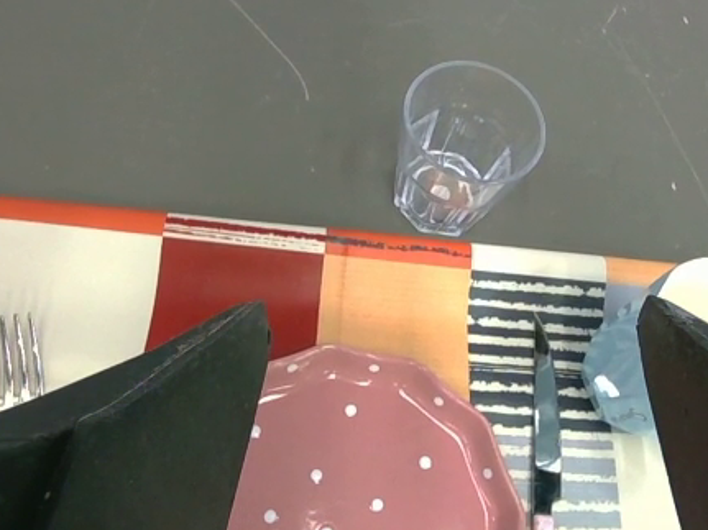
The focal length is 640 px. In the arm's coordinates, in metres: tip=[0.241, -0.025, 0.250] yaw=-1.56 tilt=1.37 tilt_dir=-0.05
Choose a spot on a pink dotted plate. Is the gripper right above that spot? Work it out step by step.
Pink dotted plate: at (378, 512)
Spot straight below the gripper: (349, 461)
Gap right in the picture ≈ 0.018 m
Gap up in the picture ≈ -0.025 m
Picture right, in the arm's axes = (cos(yaw), sin(yaw)) = (cos(-1.56), sin(-1.56)) = (0.011, -1.000)
Picture up, in the arm's axes = (-sin(yaw), cos(yaw)) = (1.000, 0.011)
Move = gap right · picture right + gap up · picture up = 0.018 · (0.011, -1.000) + (-0.025) · (1.000, 0.011) = (-0.025, -0.018) m
Target = tip + move = (0.241, -0.025) + (-0.025, -0.018) = (0.216, -0.043) m
Length of the move = √((-0.025)² + (-0.018)²) = 0.031 m
Lined up (within 0.02 m)? 0.031 ≥ 0.02, so no
